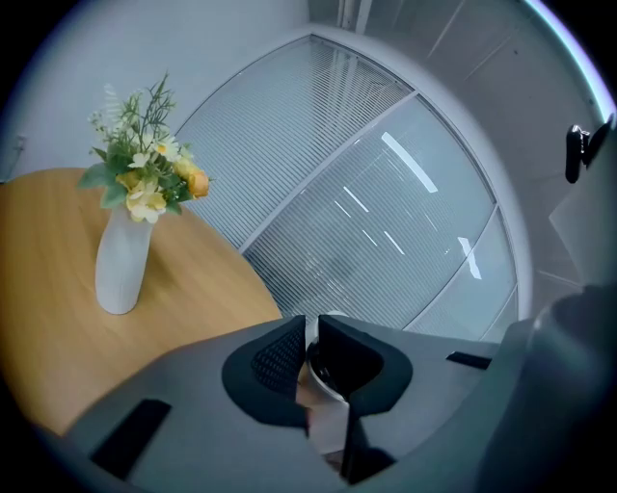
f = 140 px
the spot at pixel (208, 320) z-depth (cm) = 31.0
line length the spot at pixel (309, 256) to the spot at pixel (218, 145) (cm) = 86.6
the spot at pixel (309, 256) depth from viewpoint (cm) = 77.3
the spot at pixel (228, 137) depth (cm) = 68.3
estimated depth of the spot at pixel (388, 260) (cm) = 76.2
